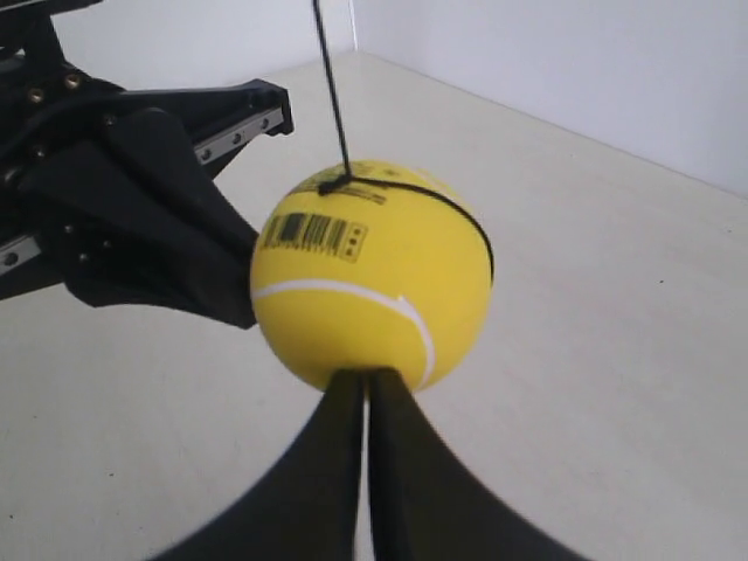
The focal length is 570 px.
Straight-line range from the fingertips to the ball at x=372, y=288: 3 centimeters.
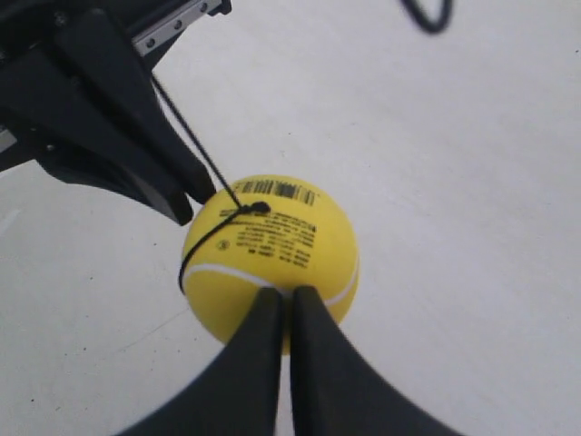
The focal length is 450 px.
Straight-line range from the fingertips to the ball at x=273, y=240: 2 centimeters.
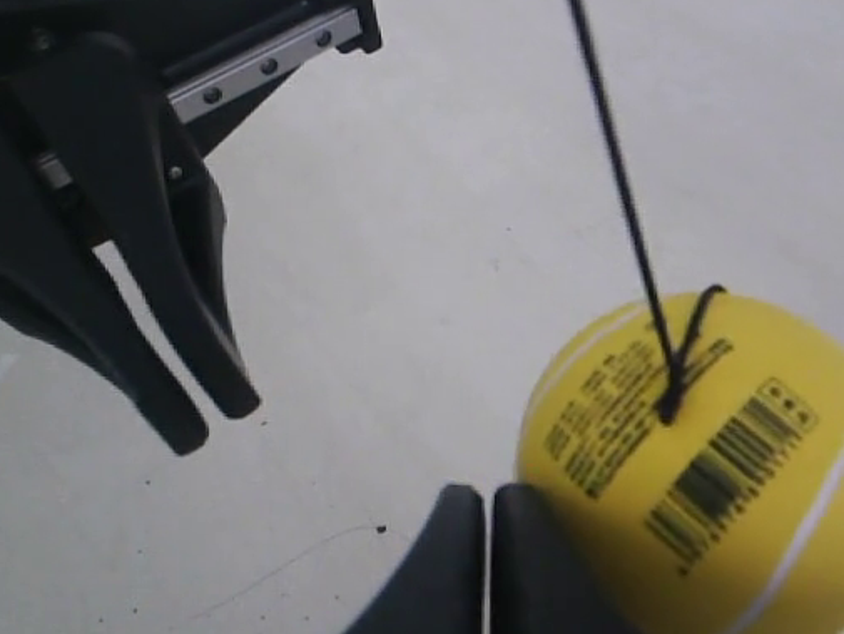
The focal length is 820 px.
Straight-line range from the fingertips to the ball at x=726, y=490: 4 centimeters.
